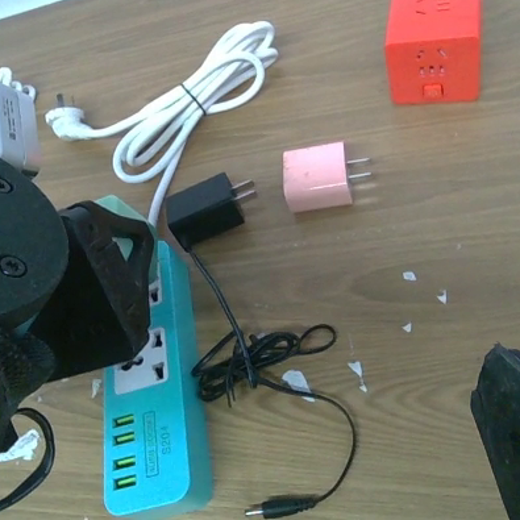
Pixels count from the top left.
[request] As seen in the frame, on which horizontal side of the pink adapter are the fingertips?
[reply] left
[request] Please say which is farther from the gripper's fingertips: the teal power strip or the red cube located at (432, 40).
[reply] the red cube
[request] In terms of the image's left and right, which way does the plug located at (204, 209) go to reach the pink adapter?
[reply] right
